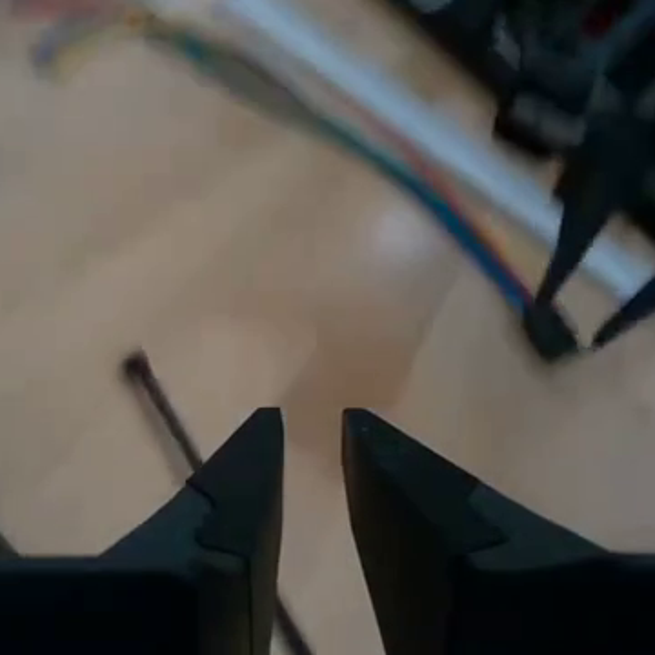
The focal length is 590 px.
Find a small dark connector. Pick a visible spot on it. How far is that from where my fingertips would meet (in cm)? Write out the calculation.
Where the fingertips would meet: at (316, 435), depth: about 11.0 cm
Small dark connector: at (552, 335), depth: about 36.0 cm
Ahead = object depth - fingertip depth = 36.0 - 11.0 = 25.0 cm
Right of the fingertips: about 16.8 cm
Down from the fingertips: about -1.7 cm
Straight-line distance = sqrt(ahead^2 + right^2 + down^2) = sqrt(25.0^2 + 16.8^2 + (-1.7)^2) = 30.2 cm
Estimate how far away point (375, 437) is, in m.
0.091
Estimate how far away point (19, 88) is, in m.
0.250
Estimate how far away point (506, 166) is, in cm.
48.7
